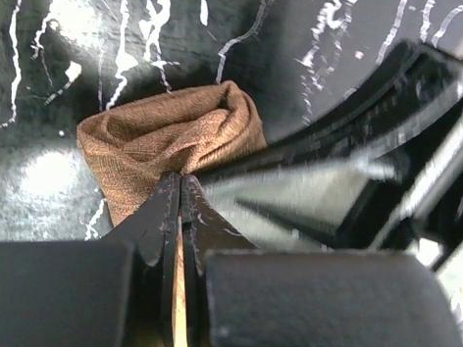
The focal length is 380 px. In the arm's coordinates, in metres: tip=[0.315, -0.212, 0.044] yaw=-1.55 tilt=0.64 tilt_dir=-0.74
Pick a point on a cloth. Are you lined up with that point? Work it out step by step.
Cloth: at (191, 129)
Spot straight below the gripper: (150, 149)
Error right in the image ≈ 0.005 m
Error up in the image ≈ 0.020 m
Image right, in the arm's axes = (cos(yaw), sin(yaw)) = (cos(-1.55), sin(-1.55)) = (0.021, -1.000)
Image up, in the arm's axes = (-sin(yaw), cos(yaw)) = (1.000, 0.021)
Move = error right × image right + error up × image up = 0.005 × (0.021, -1.000) + 0.020 × (1.000, 0.021) = (0.020, -0.005) m
Target = tip + move = (0.315, -0.212) + (0.020, -0.005) = (0.335, -0.217) m
Distance to move = √(0.020² + (-0.005)²) = 0.021 m
Lined up (within 0.02 m)? 0.021 ≥ 0.02, so no
